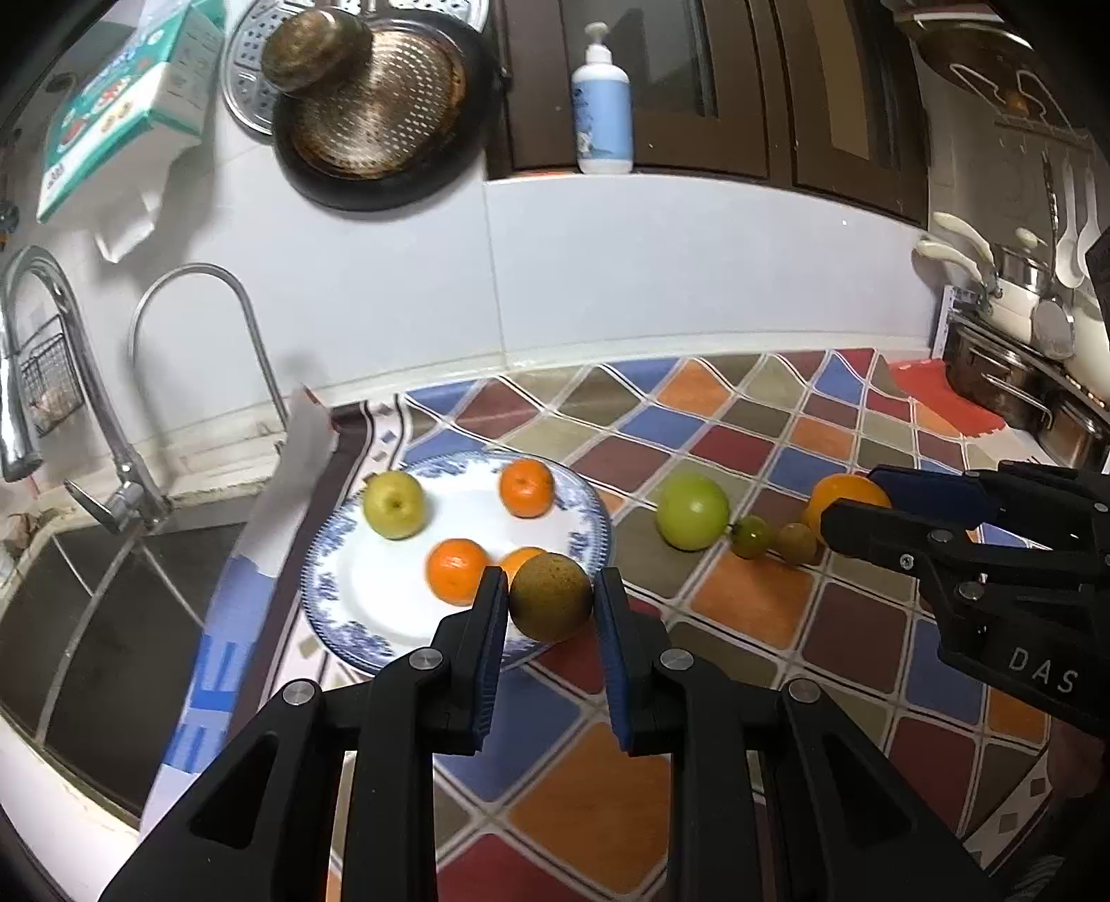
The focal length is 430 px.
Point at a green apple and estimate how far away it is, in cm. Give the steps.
Position in the image: (694, 512)
Edges: (691, 552), (695, 470)
Span in pixels = √((695 - 691)² + (552 - 470)²) = 82 px
Actual span ≈ 5.2 cm
Distance = focal length × actual span / span in pixels = 430 × 5.2 / 82 = 27.3 cm
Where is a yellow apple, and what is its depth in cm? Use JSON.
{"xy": [393, 504], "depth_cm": 27.9}
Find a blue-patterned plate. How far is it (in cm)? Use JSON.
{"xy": [325, 555], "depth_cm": 27.7}
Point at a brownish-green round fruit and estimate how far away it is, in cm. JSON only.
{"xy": [551, 596], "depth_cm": 11.5}
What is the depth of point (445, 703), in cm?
6.9
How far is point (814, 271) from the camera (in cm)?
42.6
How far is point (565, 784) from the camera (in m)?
0.156
